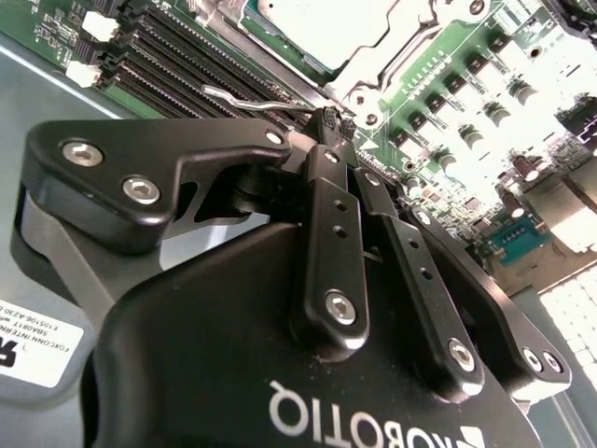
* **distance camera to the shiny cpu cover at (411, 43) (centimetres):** 13.9
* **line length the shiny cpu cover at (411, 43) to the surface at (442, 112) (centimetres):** 3.2
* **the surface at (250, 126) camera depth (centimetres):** 11.9
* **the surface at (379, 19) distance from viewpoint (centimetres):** 13.3
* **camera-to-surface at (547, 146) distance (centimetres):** 17.1
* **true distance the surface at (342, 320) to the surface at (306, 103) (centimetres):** 11.5
